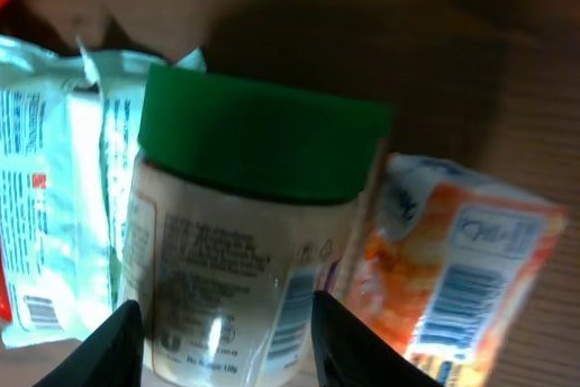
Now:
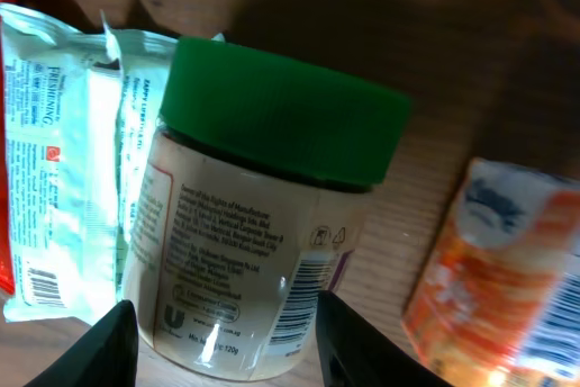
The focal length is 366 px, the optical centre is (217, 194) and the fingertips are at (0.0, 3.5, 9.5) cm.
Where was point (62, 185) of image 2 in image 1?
[50, 211]
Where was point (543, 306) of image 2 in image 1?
[431, 294]
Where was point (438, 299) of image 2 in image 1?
[361, 293]
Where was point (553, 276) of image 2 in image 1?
[438, 266]
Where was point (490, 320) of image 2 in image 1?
[393, 309]
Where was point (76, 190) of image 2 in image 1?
[66, 215]
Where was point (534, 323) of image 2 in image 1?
[425, 310]
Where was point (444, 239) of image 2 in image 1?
[368, 233]
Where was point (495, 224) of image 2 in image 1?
[399, 217]
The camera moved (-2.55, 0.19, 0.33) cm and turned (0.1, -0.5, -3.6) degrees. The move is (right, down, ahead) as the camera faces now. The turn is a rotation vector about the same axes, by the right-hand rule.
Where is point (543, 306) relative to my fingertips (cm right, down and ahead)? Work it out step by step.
Match in image 1: (431, 294)
Lens distortion: small
Without the rotation = (431, 294) rotated by (-0.1, 0.5, 3.6) degrees = (429, 309)
Shift in x = 429 - 543 = -114 px
Pixels from centre = 429 - 217 = 212 px
Depth = (focal length · move right - pixels from centre · move ahead) / shift = (366 · (-2.55) - 212 · 0.33) / (-114) = (-933.3 - 69.96) / (-114) = -1003.26 / (-114) = 8.8 cm
Right of the camera = (x - centre x) · depth / focal length = (543 - 217) · 8.8 / 366 = 7.8 cm
Down from the camera = (y - centre y) · depth / focal length = (306 - 194) · 8.8 / 366 = 2.7 cm
Offset = (right, down, depth) - fingertips = (7.8, 2.7, 8.8) - (0.0, 3.5, 9.5) = (7.8, -0.8, -0.7) cm
Between the fingers? no
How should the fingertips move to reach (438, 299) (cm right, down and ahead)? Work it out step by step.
Match in image 1: (361, 293)
Lens distortion: small
Without the rotation = (361, 293) rotated by (-0.1, 0.5, 3.6) degrees = (358, 303)
Shift in x = 358 - 438 = -80 px
Pixels from centre = 358 - 217 = 141 px
Depth = (focal length · move right - pixels from centre · move ahead) / shift = (366 · (-2.55) - 141 · 0.33) / (-80) = (-933.3 - 46.53) / (-80) = -979.83 / (-80) = 12.2 cm
Right of the camera ≈ 7.5 cm
Down from the camera ≈ 3.6 cm
Offset = (right, down, depth) - fingertips = (7.5, 3.6, 12.2) - (0.0, 3.5, 9.5) = (7.5, 0.1, 2.7) cm
Between the fingers? no
